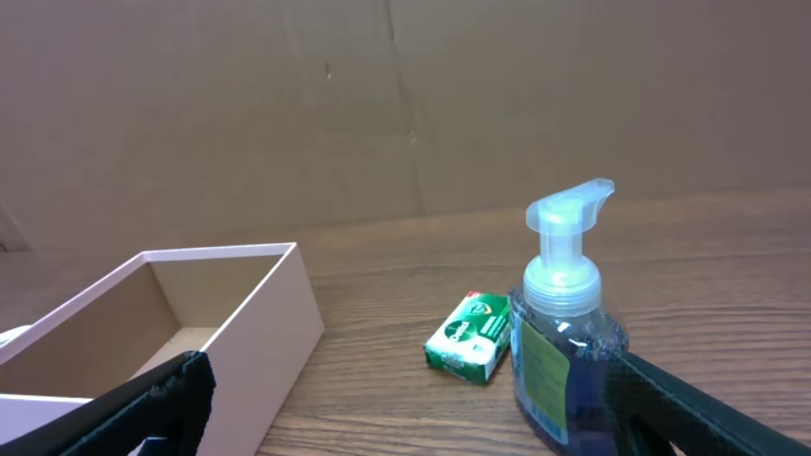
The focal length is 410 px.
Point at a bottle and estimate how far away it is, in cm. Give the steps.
Pixel: (567, 336)
Endpoints: (512, 324), (611, 316)
Span in pixels = √((611 - 512)² + (324 - 316)²) = 99 px
Physical span ≈ 5.7 cm
Distance from the camera = focal length · physical span / span in pixels = 410 · 5.7 / 99 = 23.6 cm
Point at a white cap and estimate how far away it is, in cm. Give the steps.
Pixel: (561, 274)
Endpoints: (556, 316), (572, 188)
Span in pixels = √((572 - 556)² + (316 - 188)²) = 129 px
Physical span ≈ 7.2 cm
Distance from the camera = focal length · physical span / span in pixels = 410 · 7.2 / 129 = 22.9 cm
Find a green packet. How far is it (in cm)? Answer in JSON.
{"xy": [465, 346], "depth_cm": 33.1}
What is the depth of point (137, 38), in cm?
59.5
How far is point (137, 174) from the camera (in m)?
0.704
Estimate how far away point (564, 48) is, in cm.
51.0
